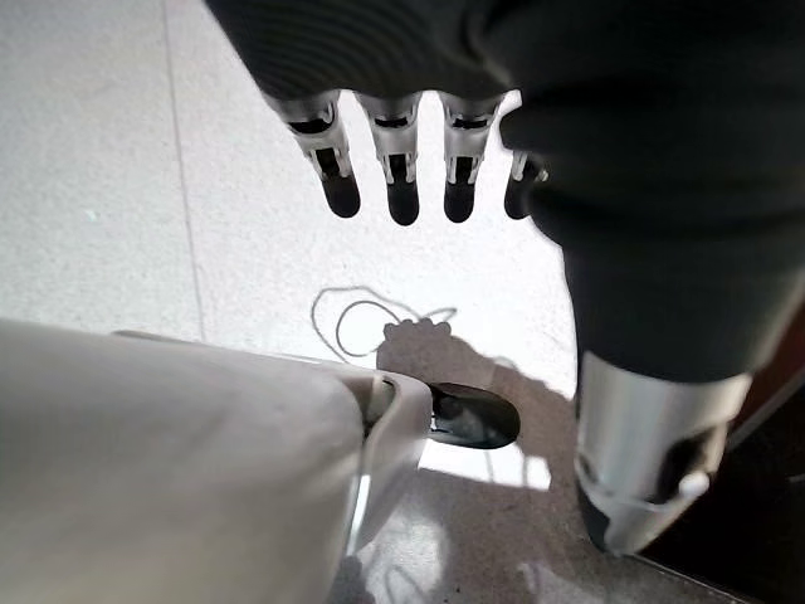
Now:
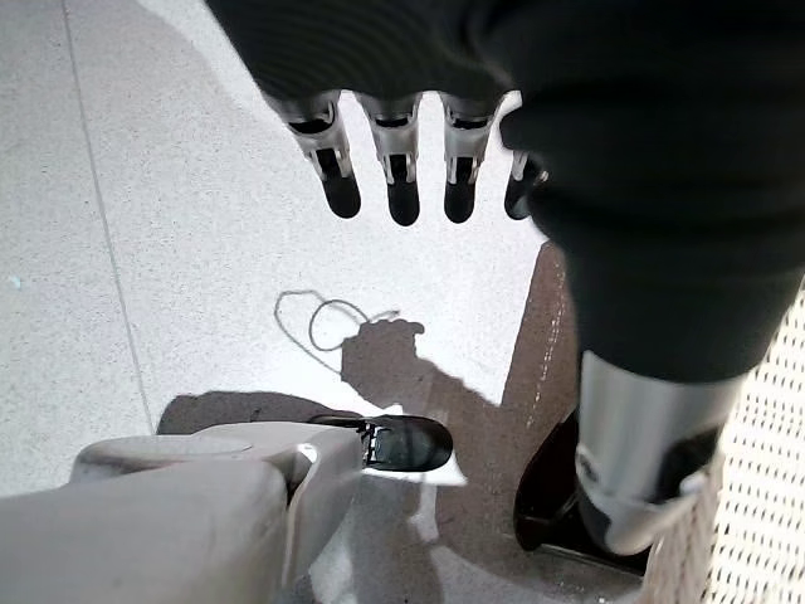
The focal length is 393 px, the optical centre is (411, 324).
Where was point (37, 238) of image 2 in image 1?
[115, 175]
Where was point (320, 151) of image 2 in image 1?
on the gripper
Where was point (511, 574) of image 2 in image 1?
[579, 578]
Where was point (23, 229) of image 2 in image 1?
[103, 166]
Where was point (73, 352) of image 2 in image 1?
[140, 288]
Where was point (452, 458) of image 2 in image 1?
[517, 439]
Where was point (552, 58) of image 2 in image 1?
on the gripper
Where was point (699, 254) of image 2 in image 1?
on the gripper
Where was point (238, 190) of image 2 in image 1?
hidden
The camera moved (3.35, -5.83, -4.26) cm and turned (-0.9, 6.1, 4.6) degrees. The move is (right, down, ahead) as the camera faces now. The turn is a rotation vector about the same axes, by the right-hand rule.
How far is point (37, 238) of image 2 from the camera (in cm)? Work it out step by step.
Same point in image 1: (115, 175)
Lens distortion: small
Without the rotation = (115, 175) rotated by (0.9, -6.1, -4.6) degrees = (28, 182)
Shift in y = 182 − 238 = -56 px
Pixels from centre = 182 − 324 = -142 px
Depth = (focal length × move down − pixels from centre × move ahead) ÷ shift = (393 × (-5.83) − (-142) × (-4.26)) ÷ (-56) = (-2291.19 − 604.92) ÷ (-56) = -2896.11 ÷ (-56) = 51.7 cm
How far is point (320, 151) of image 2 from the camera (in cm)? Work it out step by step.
Same point in image 1: it moves with the camera, so can't triangulate
Depth ≈ 13.5 cm
